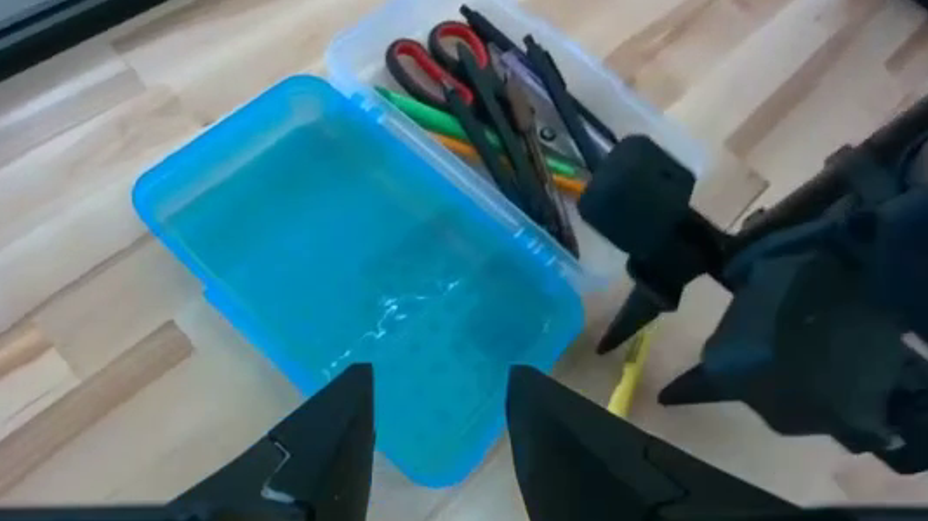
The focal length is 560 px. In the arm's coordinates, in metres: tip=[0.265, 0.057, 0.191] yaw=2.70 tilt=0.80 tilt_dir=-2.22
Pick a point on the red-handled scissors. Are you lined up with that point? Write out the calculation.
Red-handled scissors: pixel (428, 58)
Spot straight below the gripper: (331, 485)
Gap right in the image ≈ 0.052 m
Gap up in the image ≈ 0.282 m
Image right, in the arm's axes = (cos(yaw), sin(yaw)) = (cos(2.70), sin(2.70)) = (-0.904, 0.427)
Image up, in the arm's axes = (-sin(yaw), cos(yaw)) = (-0.427, -0.904)
Move = gap right × image right + gap up × image up = 0.052 × (-0.904, 0.427) + 0.282 × (-0.427, -0.904) = (-0.167, -0.233) m
Goal = tip + move = (0.265, 0.057) + (-0.167, -0.233) = (0.098, -0.176) m
Distance to move = √((-0.167)² + (-0.233)²) = 0.287 m
Lined up (within 0.02 m)? 0.287 ≥ 0.02, so no
